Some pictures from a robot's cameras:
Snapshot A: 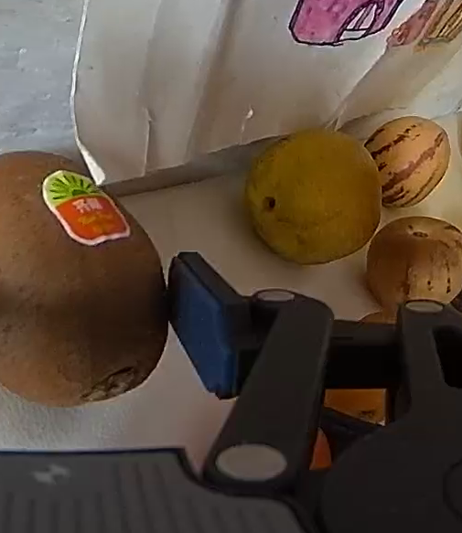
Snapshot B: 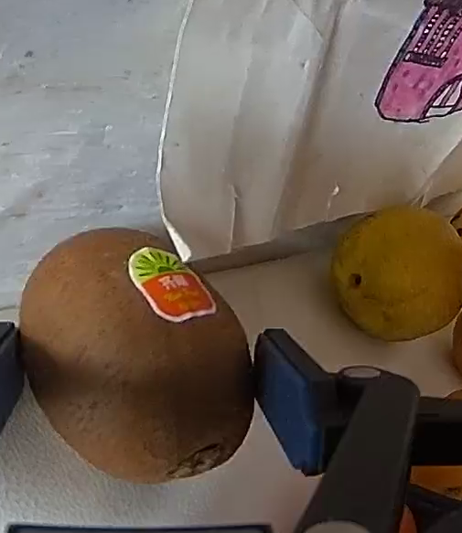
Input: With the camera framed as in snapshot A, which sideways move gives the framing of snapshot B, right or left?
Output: left
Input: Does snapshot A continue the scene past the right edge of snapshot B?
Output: yes
